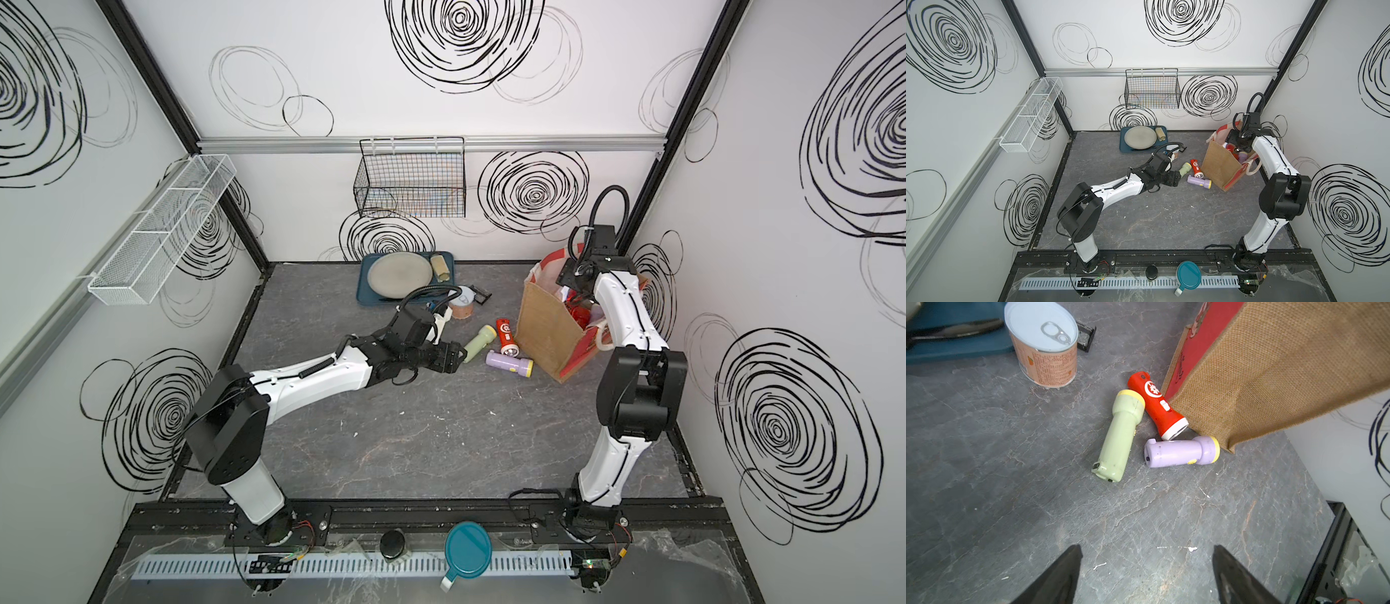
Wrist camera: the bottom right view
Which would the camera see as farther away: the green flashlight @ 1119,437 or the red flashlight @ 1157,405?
red flashlight
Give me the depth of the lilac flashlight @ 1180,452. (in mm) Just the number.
256
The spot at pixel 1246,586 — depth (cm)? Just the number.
6
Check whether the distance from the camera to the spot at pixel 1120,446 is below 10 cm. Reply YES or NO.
NO
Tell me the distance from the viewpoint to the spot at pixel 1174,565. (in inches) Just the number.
9
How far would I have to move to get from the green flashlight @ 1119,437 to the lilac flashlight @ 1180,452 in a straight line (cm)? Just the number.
9
